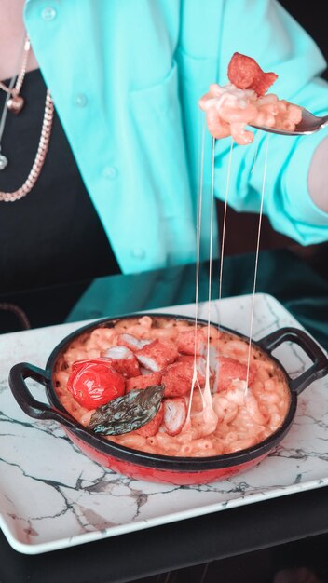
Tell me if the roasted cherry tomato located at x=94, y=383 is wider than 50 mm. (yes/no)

no

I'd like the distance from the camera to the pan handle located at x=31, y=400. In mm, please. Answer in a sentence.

The camera is 713 mm from the pan handle located at x=31, y=400.

